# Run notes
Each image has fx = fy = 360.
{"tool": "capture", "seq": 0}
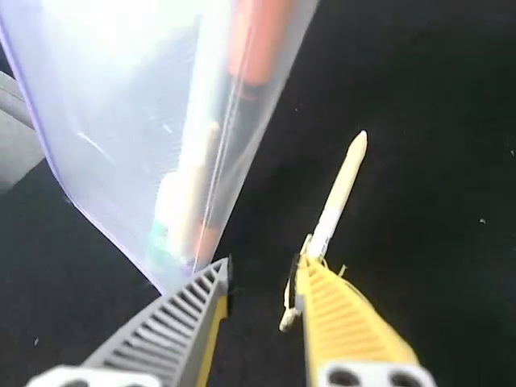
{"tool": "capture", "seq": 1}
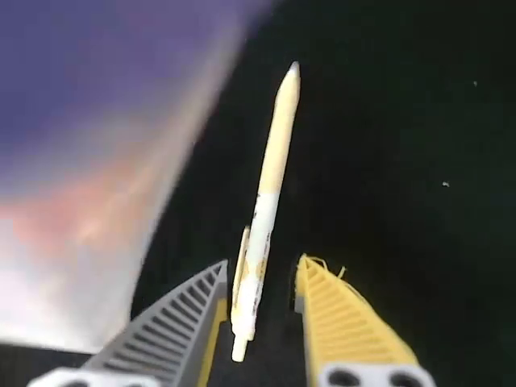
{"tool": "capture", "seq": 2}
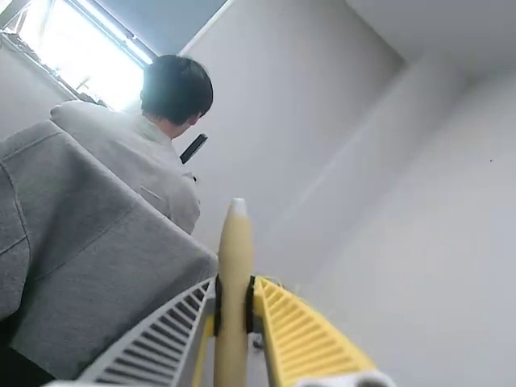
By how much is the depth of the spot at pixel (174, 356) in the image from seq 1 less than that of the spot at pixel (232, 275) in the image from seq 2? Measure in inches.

1.9 in

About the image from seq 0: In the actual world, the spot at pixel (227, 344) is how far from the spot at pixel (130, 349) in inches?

6.3 in

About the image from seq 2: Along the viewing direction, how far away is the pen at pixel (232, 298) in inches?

5.0 in

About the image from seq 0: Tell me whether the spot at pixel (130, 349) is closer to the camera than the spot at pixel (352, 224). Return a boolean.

true

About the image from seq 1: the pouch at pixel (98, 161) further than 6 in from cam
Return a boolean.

true

